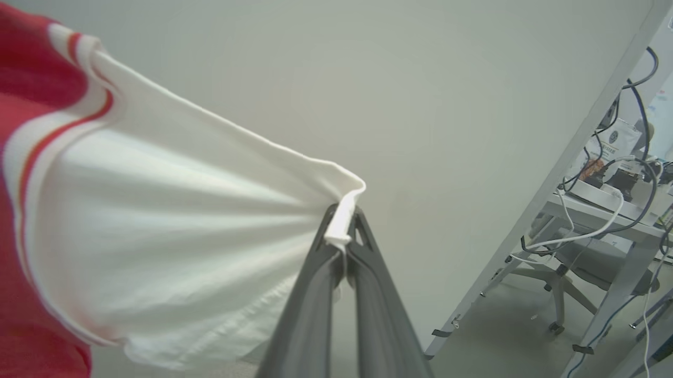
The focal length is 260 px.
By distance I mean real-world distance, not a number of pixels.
Euclidean distance point (x=560, y=125) to point (x=402, y=126): 12.5 inches
Euclidean distance point (x=488, y=141) to point (x=418, y=161): 5.3 inches
Euclidean distance point (x=521, y=360) to point (x=411, y=284): 40.0 inches
